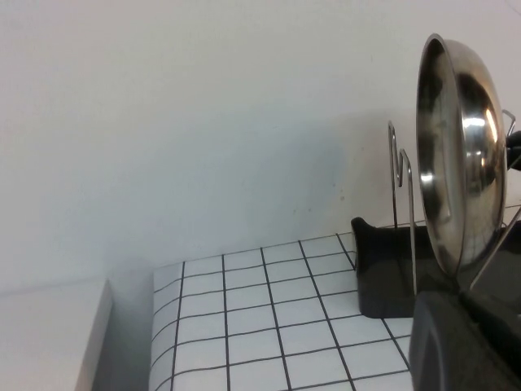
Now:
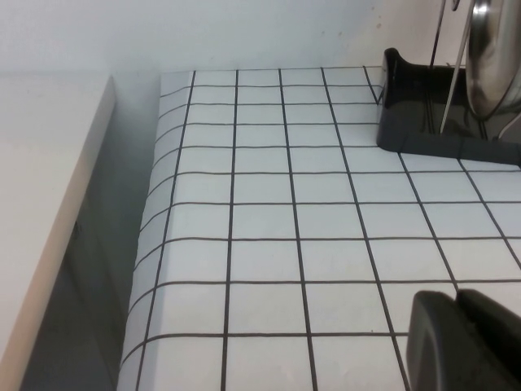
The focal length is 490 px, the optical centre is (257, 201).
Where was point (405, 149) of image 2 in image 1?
[388, 314]
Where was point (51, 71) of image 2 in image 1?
[51, 284]
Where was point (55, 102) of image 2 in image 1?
[55, 315]
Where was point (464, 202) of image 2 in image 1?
hidden
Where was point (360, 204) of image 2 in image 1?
[354, 381]
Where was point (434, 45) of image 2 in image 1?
[393, 208]
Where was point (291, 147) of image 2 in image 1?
[280, 328]
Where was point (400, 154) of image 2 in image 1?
[384, 320]
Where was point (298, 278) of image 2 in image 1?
out of view
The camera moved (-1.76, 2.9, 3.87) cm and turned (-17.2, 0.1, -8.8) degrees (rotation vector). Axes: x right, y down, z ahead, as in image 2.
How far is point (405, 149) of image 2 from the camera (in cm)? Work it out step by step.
In image 1: (388, 314)
Lens distortion: small
Corrected for the turn = (388, 314) rotated by (17.2, -0.1, 8.8) degrees = (376, 183)
Disparity in y = 183 - 149 = 34 px
Pixels from centre = 183 - 201 = -18 px
Depth = (focal length × move down - pixels from centre × move ahead) / disparity = (490 × 2.9 - (-18) × 3.87) / 34 = (1421 - (-69.66)) / 34 = 1490.66 / 34 = 43.8 cm
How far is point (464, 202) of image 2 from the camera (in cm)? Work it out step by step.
In image 1: hidden, so can't triangulate
Depth by eye ≈ 39.3 cm
